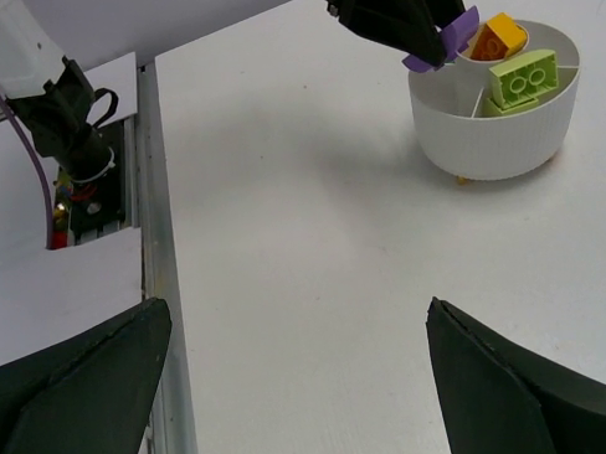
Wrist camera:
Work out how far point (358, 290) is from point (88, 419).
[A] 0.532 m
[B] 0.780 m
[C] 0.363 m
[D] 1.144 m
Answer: [C]
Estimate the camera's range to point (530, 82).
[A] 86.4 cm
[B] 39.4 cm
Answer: [B]
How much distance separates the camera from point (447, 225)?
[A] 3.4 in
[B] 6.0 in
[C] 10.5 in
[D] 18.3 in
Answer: [D]
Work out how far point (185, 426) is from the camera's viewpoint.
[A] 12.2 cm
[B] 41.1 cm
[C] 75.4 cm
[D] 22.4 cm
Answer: [B]
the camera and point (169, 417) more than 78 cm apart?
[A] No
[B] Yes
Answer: [A]
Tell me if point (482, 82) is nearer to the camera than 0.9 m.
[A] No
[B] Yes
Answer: [B]
